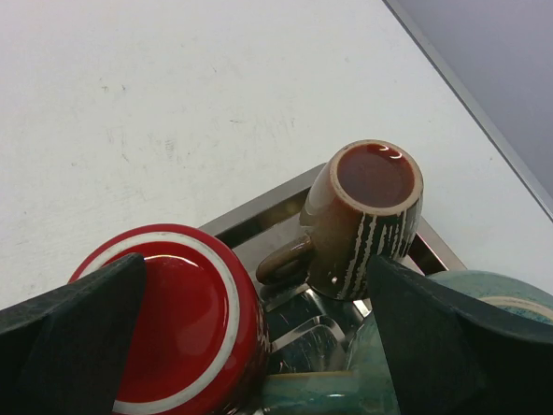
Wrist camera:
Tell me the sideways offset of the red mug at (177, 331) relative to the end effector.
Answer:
left by 28 mm
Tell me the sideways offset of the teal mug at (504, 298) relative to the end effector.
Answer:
right by 96 mm
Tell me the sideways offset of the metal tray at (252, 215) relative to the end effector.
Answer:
left by 5 mm
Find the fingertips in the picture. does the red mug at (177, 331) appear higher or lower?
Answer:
lower
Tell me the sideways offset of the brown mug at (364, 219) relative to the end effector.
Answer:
right by 46 mm
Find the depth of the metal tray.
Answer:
about 245 mm
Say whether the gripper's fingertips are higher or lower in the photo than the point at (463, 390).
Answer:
higher
